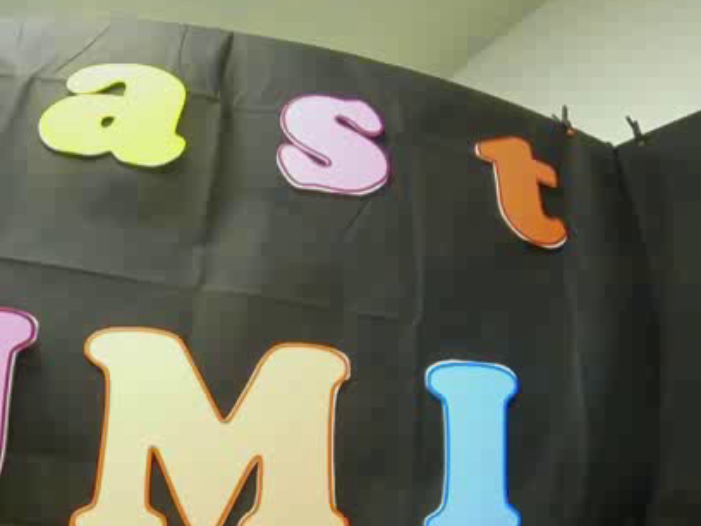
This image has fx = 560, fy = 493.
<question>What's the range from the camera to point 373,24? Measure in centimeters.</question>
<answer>approximately 202.9cm</answer>
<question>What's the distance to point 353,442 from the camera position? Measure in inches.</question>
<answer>approximately 26.2in</answer>
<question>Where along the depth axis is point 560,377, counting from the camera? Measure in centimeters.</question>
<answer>approximately 80.8cm</answer>
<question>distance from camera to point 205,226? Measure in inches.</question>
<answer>approximately 29.0in</answer>
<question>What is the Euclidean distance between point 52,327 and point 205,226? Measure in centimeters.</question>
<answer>approximately 25.9cm</answer>
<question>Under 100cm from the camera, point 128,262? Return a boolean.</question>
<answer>true</answer>
